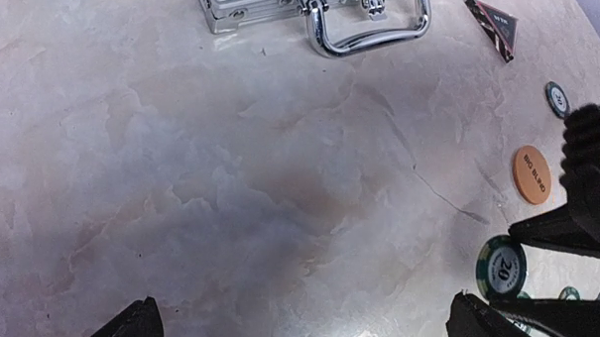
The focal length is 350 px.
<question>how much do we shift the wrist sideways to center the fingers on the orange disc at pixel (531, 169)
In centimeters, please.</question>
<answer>18.3 cm to the right</answer>
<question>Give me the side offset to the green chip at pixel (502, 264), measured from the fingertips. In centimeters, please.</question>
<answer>10.8 cm to the right</answer>
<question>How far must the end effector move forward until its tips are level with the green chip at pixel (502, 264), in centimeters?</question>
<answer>5.4 cm</answer>
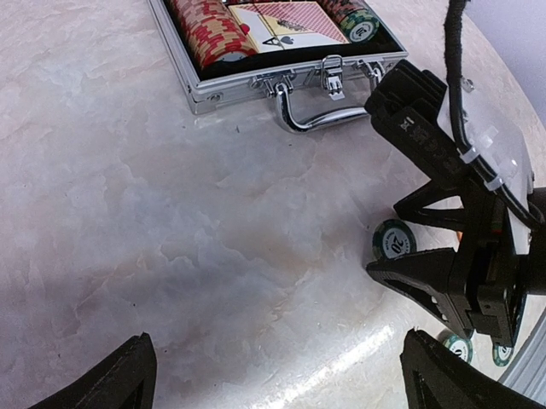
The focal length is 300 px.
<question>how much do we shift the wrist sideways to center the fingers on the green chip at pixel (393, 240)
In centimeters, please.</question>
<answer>8.6 cm to the right</answer>
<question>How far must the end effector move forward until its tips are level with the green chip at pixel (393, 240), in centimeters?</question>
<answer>11.1 cm</answer>
